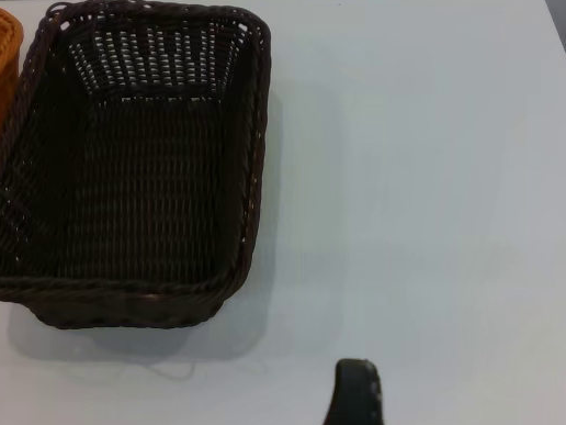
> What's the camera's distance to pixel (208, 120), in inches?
26.0 in.
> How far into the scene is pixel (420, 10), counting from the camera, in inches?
28.6 in.
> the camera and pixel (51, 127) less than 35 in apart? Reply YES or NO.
YES.
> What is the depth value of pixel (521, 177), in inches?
23.5 in.
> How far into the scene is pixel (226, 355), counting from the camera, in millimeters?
510 mm.
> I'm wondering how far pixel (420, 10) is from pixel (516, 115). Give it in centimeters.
17.0 cm.
